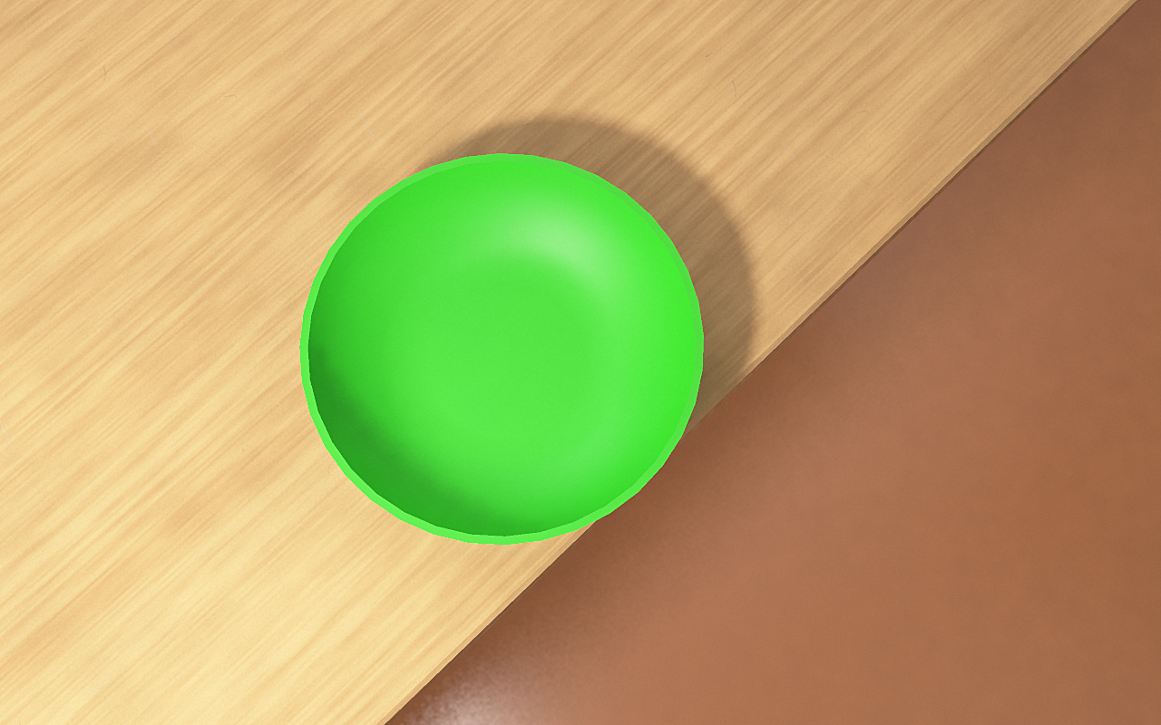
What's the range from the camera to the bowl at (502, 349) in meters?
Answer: 0.445
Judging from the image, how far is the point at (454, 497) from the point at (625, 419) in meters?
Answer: 0.070
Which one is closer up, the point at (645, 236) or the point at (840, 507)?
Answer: point at (645, 236)
